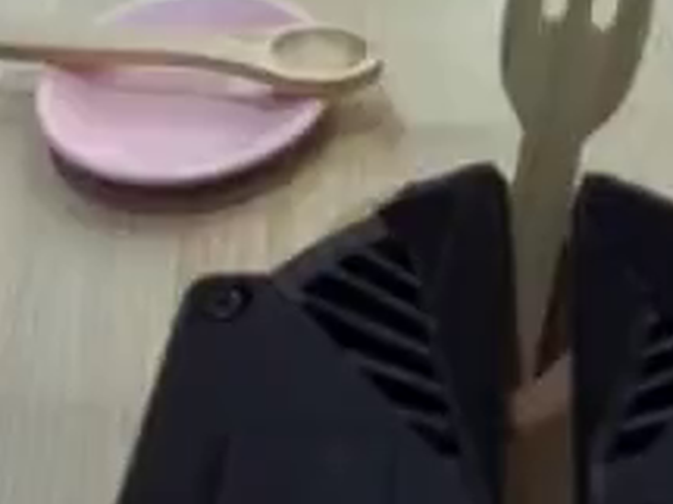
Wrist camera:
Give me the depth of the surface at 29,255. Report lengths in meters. 0.293
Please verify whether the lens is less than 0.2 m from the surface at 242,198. No
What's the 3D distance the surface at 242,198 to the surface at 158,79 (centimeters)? 5.1
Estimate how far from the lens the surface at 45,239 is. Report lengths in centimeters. 29.6
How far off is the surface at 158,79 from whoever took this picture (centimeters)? 32.8
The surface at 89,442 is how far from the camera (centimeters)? 25.2
